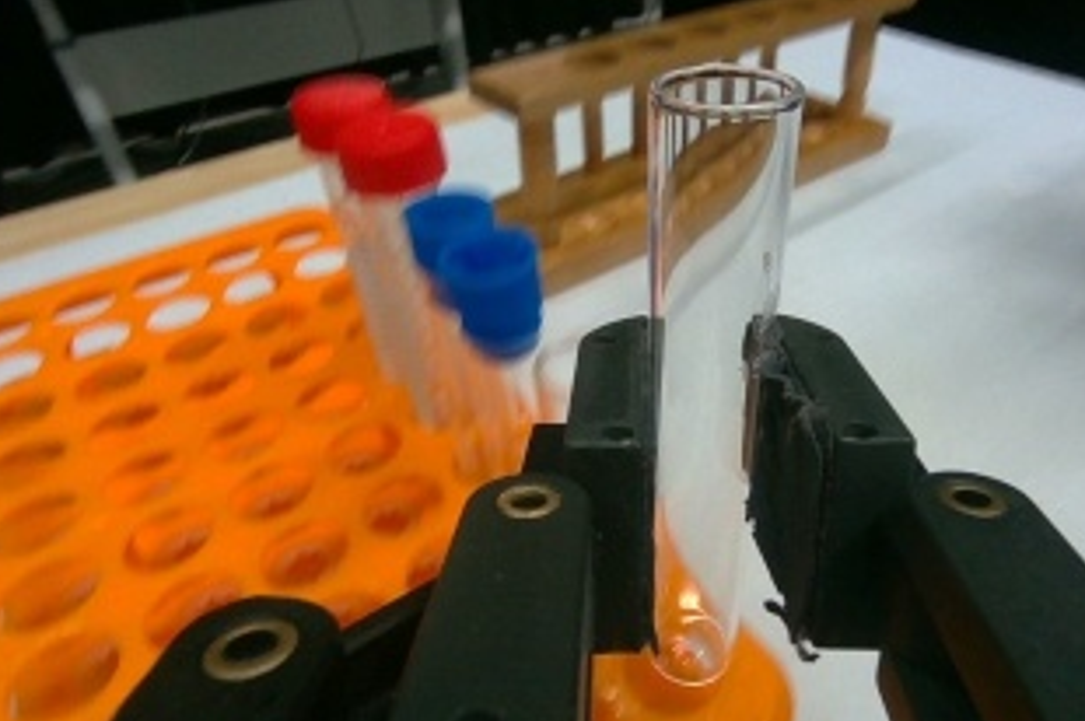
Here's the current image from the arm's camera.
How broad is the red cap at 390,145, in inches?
0.7
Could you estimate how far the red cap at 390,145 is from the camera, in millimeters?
144
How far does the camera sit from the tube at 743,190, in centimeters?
7.8
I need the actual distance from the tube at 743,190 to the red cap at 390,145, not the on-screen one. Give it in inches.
3.6
